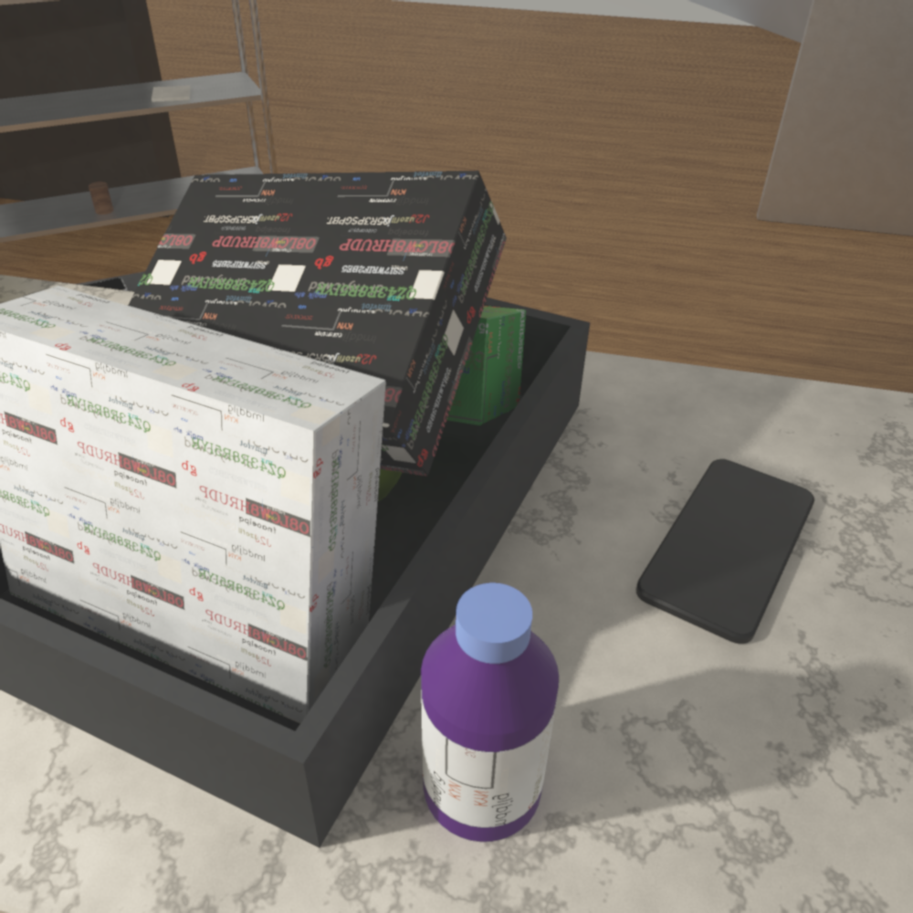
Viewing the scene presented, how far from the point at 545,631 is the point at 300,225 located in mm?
281

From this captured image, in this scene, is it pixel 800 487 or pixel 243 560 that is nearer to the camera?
pixel 243 560

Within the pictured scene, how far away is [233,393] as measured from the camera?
0.37 m

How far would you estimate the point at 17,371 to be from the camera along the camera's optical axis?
1.326 feet

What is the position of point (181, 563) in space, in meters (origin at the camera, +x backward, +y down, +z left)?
(-0.413, 0.052, 0.134)

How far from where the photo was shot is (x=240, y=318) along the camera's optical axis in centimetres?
49.1

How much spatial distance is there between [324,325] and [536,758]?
250mm

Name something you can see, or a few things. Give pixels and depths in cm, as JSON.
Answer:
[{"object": "bottle", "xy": [487, 716], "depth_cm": 33.8}, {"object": "phone", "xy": [727, 550], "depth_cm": 53.3}]

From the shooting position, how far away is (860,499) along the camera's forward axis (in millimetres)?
583

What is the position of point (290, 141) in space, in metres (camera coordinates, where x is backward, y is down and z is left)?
(-2.934, -1.090, 0.573)

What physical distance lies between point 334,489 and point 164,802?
7.06 inches

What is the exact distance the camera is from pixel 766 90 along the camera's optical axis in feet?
11.28

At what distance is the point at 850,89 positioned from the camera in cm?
223.8

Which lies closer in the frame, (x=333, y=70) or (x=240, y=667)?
(x=240, y=667)

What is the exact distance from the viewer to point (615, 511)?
22.46 inches

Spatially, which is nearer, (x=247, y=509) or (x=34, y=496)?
(x=247, y=509)

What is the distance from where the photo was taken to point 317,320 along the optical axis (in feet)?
1.54

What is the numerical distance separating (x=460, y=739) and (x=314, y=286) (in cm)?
26.5
